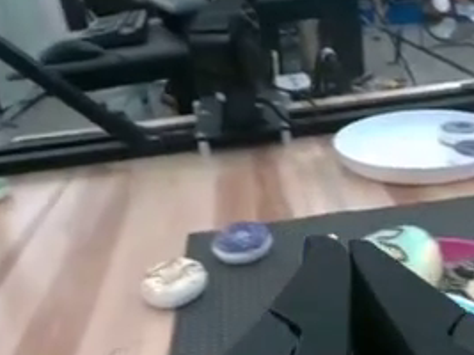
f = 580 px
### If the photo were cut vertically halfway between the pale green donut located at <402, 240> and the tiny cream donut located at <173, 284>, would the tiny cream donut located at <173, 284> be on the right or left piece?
left

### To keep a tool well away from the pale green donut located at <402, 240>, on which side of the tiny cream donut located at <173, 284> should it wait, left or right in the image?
left

